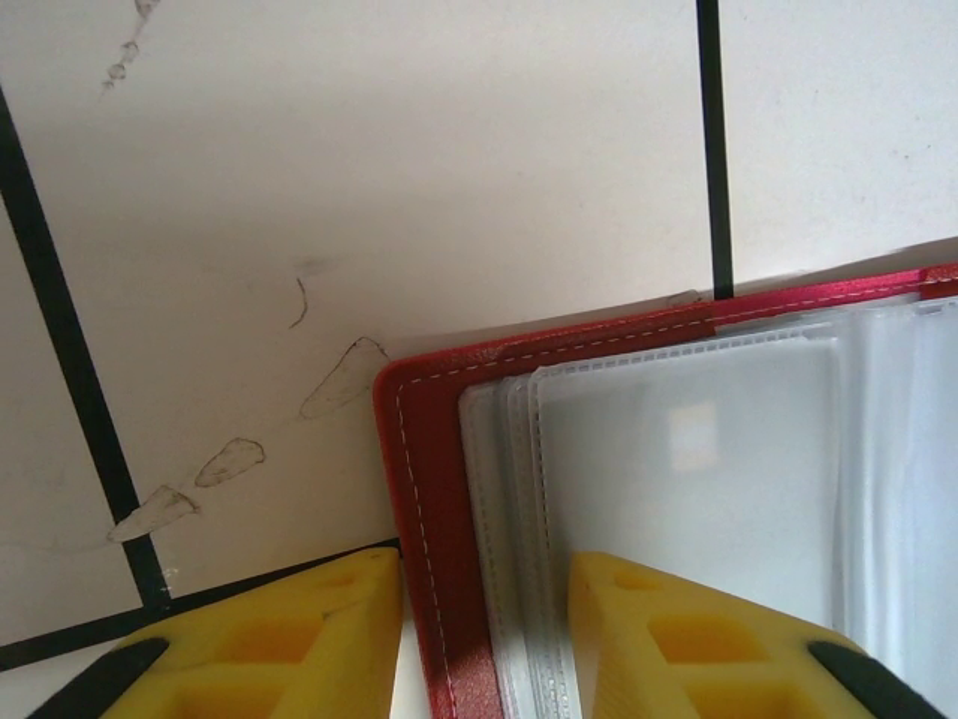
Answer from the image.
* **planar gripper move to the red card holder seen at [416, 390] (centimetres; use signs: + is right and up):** -1.0, 3.0
